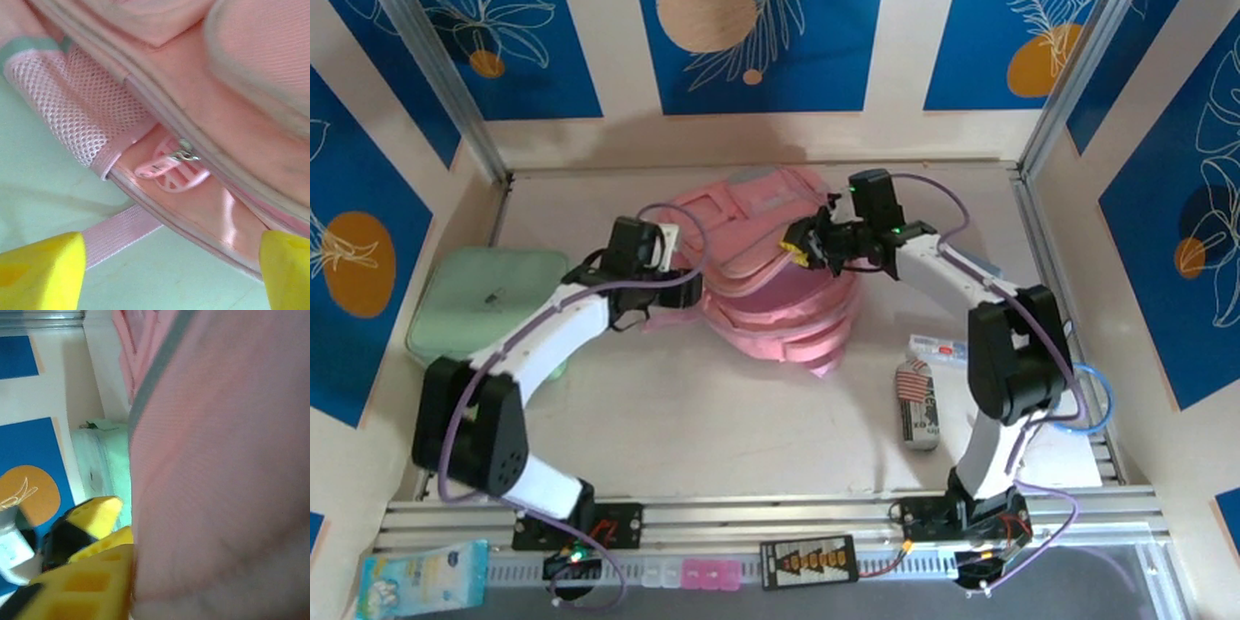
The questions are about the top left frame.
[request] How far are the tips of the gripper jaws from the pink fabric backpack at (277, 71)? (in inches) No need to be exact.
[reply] 4 inches
